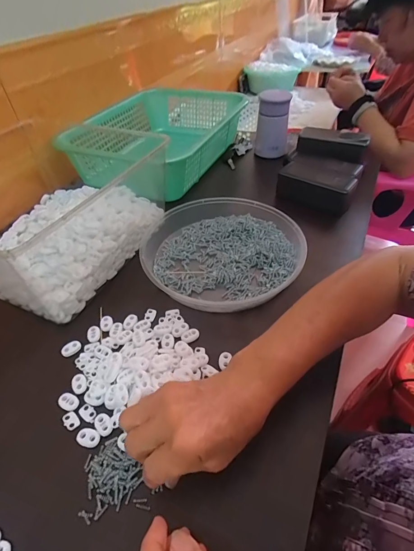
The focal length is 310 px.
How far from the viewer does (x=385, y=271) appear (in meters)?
0.302

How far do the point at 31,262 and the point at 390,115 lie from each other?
103.1 centimetres

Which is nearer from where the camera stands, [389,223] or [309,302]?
[309,302]

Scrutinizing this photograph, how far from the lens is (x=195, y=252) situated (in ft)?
1.621

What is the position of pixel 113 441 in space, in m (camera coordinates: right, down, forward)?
(-0.090, 0.159, 0.302)

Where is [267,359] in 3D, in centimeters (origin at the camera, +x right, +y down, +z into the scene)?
(5.0, 7.0, 26.3)

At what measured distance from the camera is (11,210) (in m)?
0.617

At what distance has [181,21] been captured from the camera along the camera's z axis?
35.69 inches

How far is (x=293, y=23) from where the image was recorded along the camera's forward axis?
1.879 metres

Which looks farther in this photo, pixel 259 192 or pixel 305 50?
pixel 305 50

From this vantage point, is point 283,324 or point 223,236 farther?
point 223,236

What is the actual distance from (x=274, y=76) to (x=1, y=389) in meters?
1.566

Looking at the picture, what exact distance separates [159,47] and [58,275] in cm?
140.5

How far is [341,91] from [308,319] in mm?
962

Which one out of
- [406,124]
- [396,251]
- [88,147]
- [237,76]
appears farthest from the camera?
[237,76]

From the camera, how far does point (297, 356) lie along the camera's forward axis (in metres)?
0.268

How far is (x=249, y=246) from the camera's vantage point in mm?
485

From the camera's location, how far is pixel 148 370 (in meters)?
0.342

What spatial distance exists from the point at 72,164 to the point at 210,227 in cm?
34.1

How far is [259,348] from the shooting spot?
0.279 metres

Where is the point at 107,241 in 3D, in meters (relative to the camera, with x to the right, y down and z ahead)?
(-0.139, -0.047, 0.440)

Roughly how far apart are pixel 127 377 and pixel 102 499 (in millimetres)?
108

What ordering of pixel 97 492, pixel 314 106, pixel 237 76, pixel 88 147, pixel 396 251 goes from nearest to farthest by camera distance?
pixel 97 492 → pixel 396 251 → pixel 88 147 → pixel 314 106 → pixel 237 76
